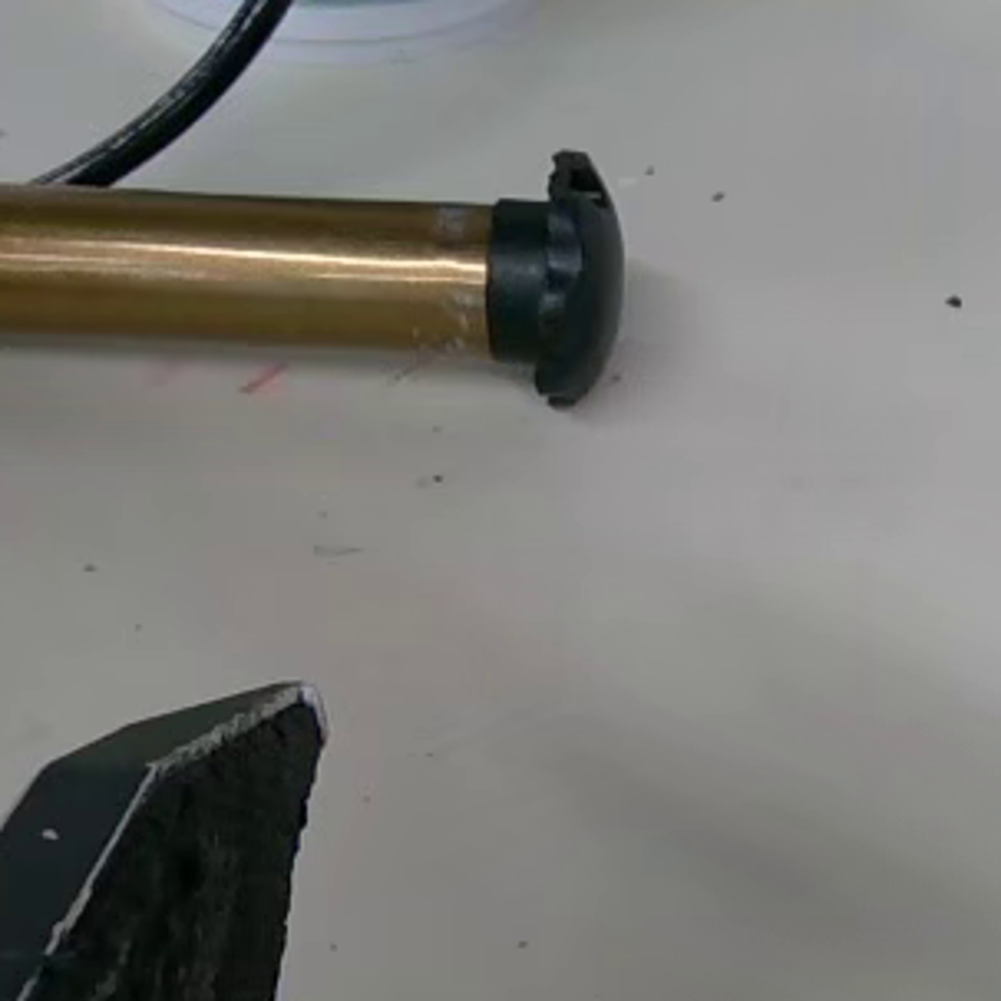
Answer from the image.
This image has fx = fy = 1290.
### Please work out how wide the black fitting at column 553, row 252 is.
~0.024 metres

### The black fitting at column 553, row 252, length end to end?
~0.043 metres

### what depth is the black fitting at column 553, row 252 at
~0.228 metres

